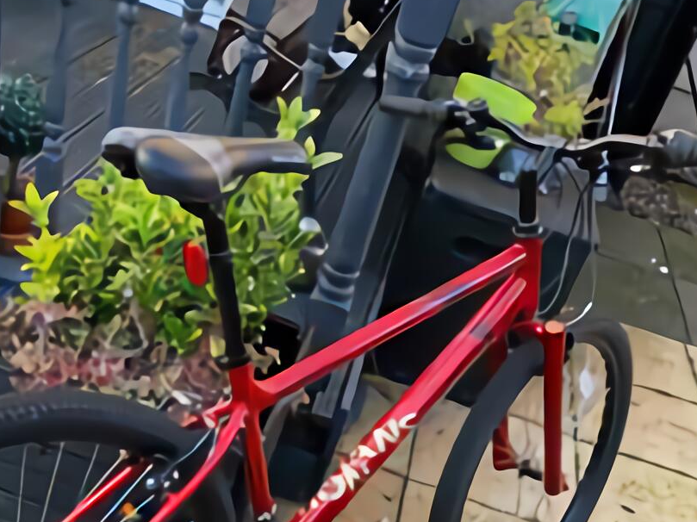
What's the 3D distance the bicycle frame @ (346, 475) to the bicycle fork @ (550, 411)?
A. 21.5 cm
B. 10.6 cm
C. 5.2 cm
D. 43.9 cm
D
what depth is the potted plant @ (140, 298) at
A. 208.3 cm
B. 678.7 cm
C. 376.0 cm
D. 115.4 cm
A
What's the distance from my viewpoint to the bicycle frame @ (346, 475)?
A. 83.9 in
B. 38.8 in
A
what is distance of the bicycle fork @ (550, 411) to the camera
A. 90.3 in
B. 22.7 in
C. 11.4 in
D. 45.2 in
A
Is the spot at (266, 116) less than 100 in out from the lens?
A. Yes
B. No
A
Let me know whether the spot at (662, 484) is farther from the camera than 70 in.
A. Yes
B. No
A
